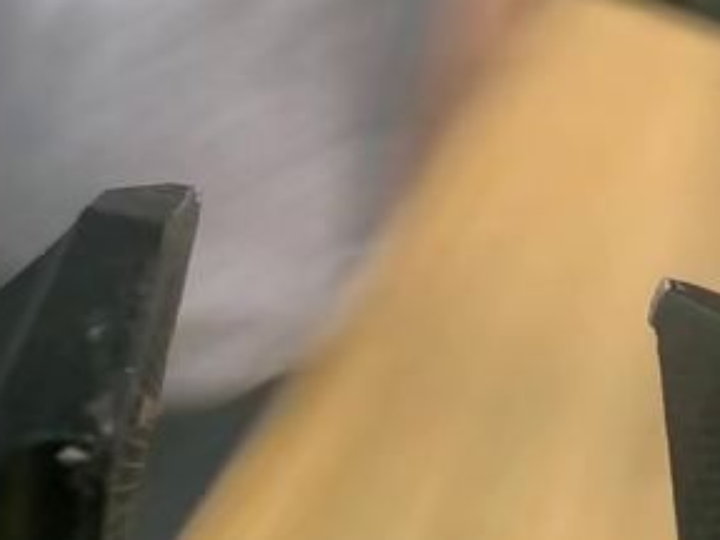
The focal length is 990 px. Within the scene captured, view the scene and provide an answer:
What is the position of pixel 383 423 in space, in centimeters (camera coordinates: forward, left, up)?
(34.6, -0.8, -5.3)

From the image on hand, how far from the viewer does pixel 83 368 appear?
0.066 m

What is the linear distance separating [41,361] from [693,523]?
0.060m

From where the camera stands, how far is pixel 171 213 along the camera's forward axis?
0.268 ft

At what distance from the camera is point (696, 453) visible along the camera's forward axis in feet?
0.301

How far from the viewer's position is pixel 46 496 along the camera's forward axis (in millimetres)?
62

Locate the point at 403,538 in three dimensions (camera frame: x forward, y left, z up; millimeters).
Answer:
(315, -14, -85)

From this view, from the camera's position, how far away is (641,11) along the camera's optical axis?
2.369 ft

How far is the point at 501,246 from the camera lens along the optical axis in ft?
1.384

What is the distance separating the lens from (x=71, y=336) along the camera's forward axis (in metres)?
0.068

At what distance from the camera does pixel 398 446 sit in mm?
339

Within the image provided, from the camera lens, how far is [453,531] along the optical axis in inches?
12.44

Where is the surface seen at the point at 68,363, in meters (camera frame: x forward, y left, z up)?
(0.066, 0.019, -0.006)
